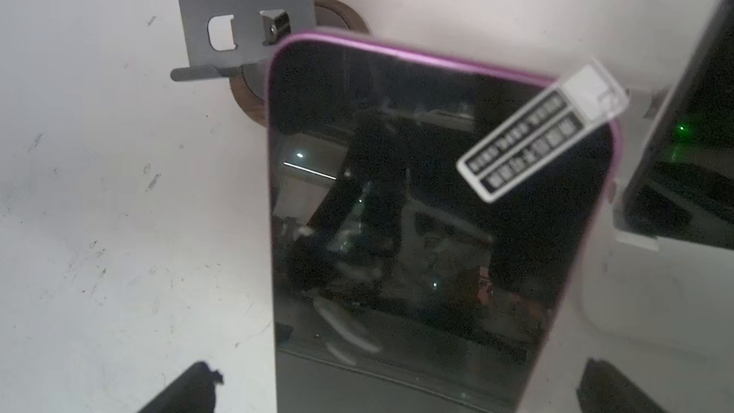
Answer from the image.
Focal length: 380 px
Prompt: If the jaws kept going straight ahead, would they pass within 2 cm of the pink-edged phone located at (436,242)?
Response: No

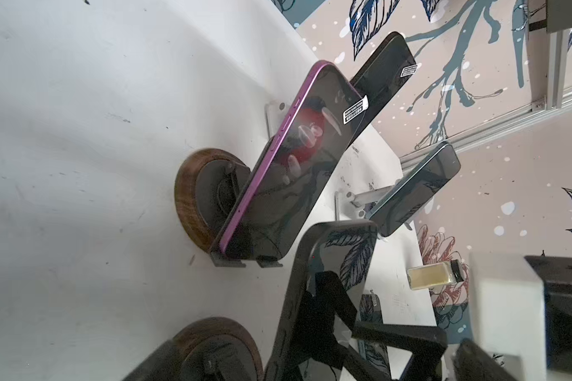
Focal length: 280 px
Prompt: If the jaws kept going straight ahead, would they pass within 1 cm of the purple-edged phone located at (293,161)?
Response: No

